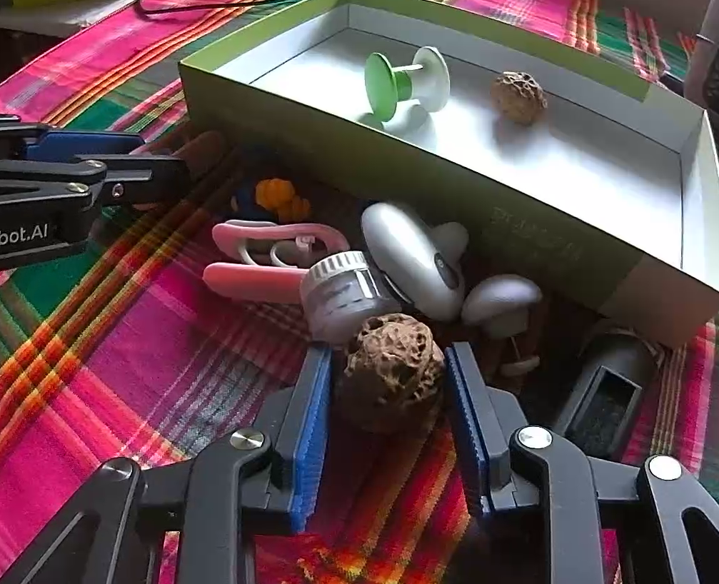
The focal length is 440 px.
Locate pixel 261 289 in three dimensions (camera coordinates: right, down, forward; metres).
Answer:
(-0.030, 0.000, 0.133)

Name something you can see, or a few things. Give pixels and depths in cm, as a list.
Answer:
- cloth (102, 372): 12.8 cm
- walnut (393, 368): 10.6 cm
- white jar (342, 290): 12.1 cm
- box (445, 188): 14.0 cm

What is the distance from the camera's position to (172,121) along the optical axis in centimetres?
20.3

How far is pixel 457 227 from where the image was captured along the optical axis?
5.33 inches

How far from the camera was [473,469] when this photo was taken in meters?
0.077

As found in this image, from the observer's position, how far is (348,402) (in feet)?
0.364

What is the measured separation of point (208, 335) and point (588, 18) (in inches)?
17.40

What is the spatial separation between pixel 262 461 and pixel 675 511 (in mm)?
74

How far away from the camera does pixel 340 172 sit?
0.535 ft

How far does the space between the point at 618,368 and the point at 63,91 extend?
0.343m

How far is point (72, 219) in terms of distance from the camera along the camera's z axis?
0.093 meters

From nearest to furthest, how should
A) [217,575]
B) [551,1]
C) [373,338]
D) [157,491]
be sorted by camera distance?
[217,575] → [157,491] → [373,338] → [551,1]

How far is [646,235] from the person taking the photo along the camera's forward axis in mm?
165

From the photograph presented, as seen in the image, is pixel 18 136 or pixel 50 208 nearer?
pixel 50 208

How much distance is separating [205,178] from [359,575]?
162 mm

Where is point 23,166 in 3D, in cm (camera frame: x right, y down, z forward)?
(-9.9, -3.3, 9.7)

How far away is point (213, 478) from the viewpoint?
6.9 centimetres

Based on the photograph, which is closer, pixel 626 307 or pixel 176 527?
pixel 176 527
